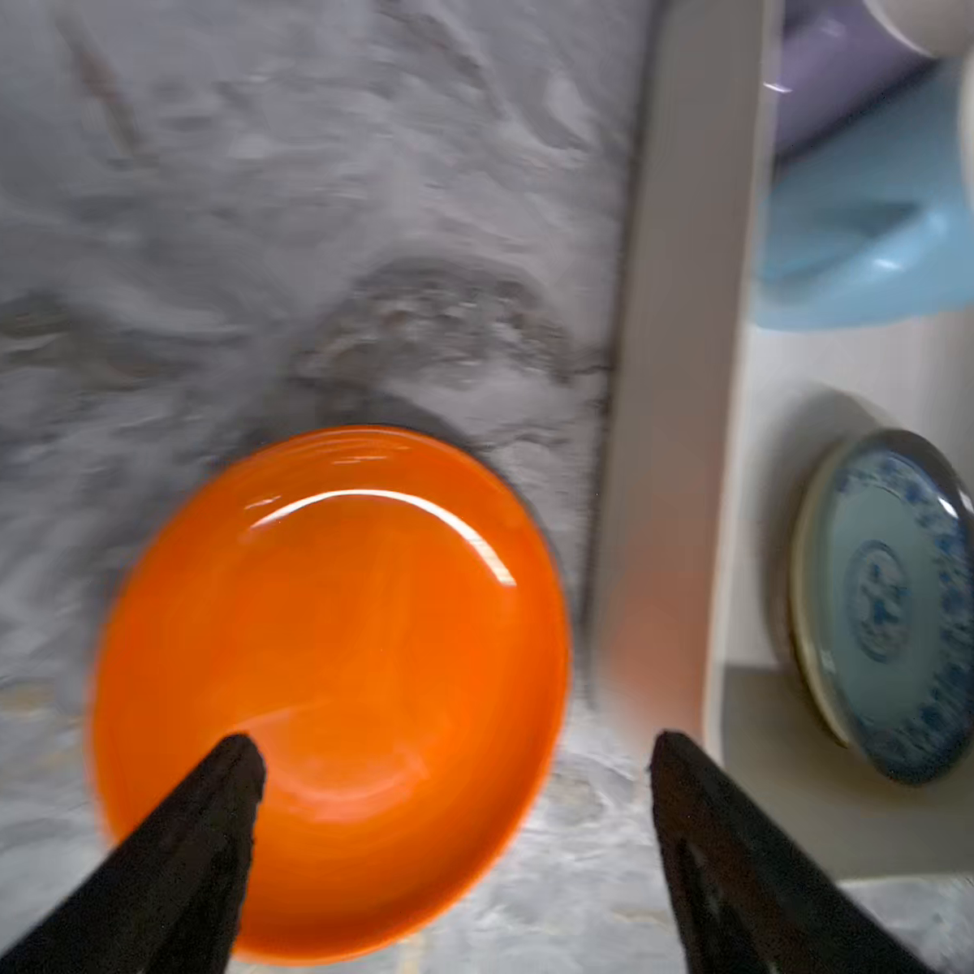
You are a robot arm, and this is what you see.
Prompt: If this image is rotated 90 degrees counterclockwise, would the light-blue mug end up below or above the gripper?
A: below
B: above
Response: B

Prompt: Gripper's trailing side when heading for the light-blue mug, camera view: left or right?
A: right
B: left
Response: B

